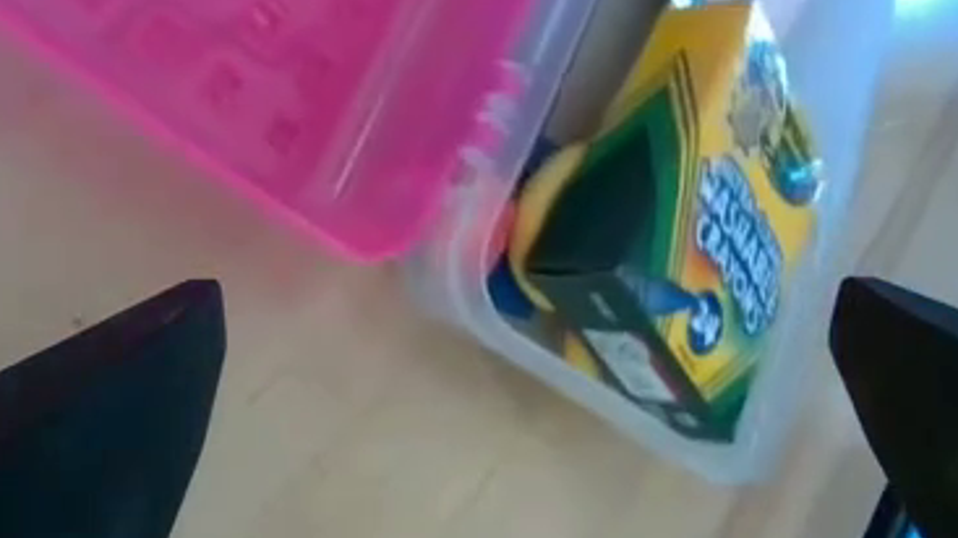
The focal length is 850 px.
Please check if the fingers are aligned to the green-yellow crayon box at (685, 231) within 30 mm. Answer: no
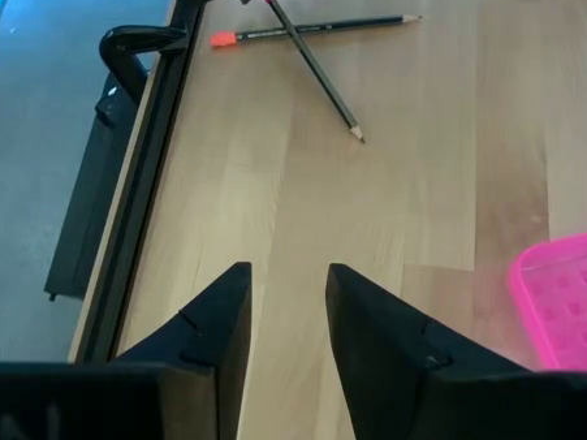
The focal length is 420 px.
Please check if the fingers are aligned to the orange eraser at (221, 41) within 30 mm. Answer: no
